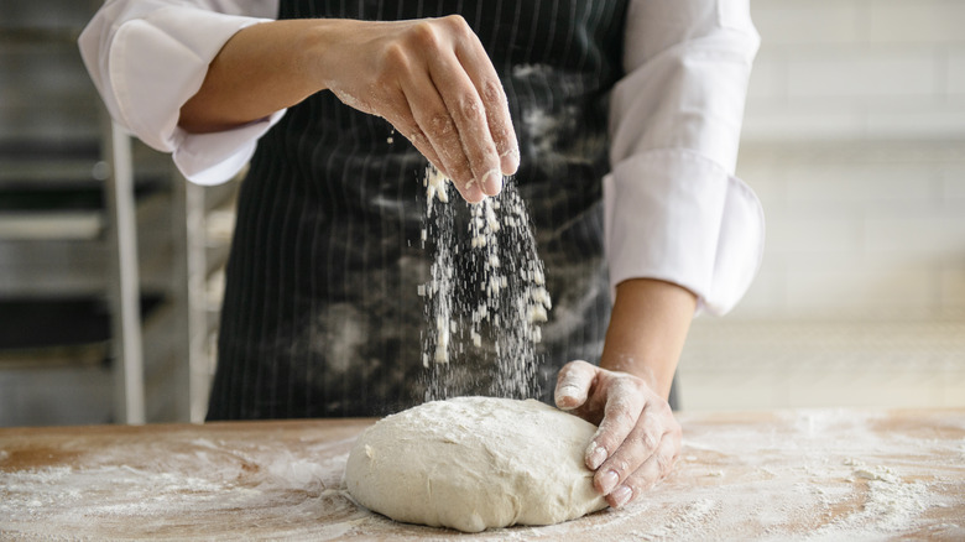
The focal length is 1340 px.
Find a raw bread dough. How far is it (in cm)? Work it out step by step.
Pixel: (474, 464)
Edges: (345, 467), (585, 467)
Apparent size = 585 - 345 = 240 px
Physical size ≈ 18.5 cm
Depth = focal length · physical size / apparent size = 1340 · 18.5 / 240 = 103.3 cm
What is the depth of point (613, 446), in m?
1.03
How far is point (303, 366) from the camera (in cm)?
128.3
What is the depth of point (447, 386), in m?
1.26
